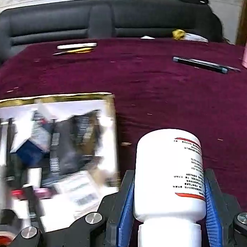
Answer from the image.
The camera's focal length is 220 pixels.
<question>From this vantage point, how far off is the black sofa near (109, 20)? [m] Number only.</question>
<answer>1.412</answer>
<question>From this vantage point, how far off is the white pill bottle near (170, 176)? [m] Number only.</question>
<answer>0.086</answer>
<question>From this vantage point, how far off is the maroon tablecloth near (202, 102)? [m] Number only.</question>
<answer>0.392</answer>
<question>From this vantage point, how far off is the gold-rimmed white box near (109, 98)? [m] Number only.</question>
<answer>0.328</answer>
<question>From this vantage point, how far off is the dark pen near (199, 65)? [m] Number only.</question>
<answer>0.544</answer>
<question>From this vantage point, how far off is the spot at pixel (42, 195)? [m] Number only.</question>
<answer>0.219</answer>
